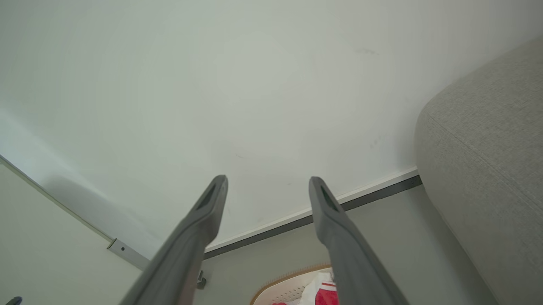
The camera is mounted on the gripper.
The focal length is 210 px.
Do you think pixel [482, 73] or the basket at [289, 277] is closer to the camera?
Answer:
pixel [482, 73]
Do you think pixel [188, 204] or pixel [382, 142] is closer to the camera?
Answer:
pixel [382, 142]
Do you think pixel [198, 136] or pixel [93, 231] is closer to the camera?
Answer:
pixel [198, 136]
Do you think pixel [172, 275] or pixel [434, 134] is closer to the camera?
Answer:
pixel [172, 275]
